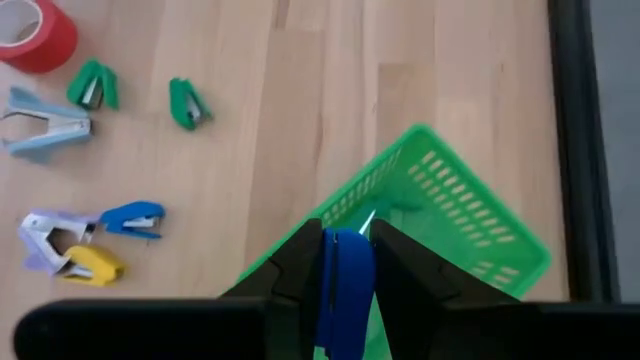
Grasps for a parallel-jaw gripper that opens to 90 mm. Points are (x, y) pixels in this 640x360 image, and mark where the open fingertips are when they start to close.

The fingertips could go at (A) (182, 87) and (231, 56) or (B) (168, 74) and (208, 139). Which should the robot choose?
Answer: B

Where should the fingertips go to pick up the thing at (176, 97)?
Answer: [[162, 121], [213, 91]]

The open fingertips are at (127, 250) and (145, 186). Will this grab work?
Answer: Yes

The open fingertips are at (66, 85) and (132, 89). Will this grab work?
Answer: Yes

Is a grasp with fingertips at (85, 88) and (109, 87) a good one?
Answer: No

